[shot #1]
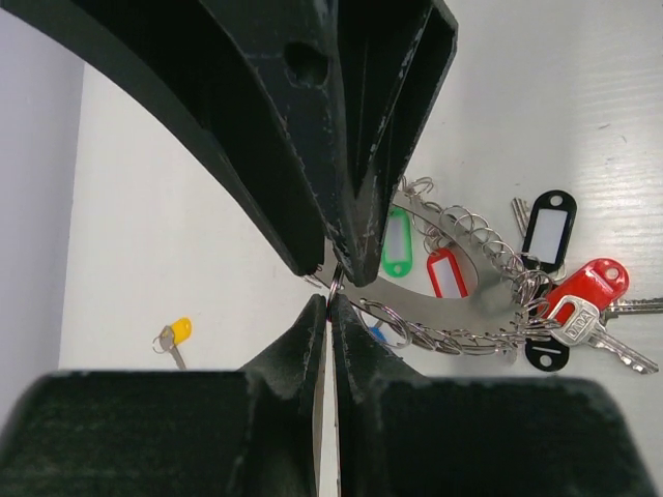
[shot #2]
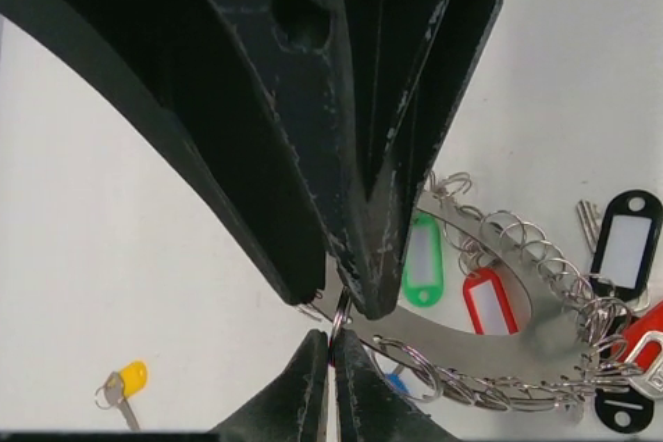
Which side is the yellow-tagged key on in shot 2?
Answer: left
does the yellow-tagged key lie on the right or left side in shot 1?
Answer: left
